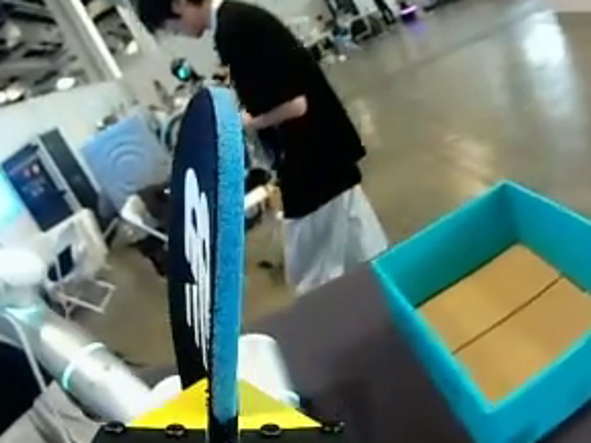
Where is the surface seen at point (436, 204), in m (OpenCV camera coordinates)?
(0.889, -0.108, 2.624)

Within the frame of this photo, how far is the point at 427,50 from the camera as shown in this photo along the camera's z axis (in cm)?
566.8

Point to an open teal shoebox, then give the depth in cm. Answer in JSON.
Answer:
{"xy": [563, 388], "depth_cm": 40.5}

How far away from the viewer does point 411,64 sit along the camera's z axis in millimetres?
5451

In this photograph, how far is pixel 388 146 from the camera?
12.274ft

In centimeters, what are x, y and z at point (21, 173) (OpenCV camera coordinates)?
(-326.9, -59.8, 442.8)

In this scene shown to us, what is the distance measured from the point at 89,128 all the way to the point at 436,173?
497.4 centimetres

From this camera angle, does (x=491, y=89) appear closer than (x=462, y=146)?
No

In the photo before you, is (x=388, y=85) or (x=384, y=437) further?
(x=388, y=85)

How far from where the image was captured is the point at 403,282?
74.3 centimetres

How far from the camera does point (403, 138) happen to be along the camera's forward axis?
12.383 ft

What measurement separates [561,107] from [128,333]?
3.711 meters

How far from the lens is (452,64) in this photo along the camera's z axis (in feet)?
16.033

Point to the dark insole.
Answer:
(210, 214)

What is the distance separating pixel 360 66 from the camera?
636.3cm

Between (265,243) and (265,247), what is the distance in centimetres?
5.7

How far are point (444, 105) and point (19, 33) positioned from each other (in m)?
6.623

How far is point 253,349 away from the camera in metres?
0.596

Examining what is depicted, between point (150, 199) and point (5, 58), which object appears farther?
point (5, 58)
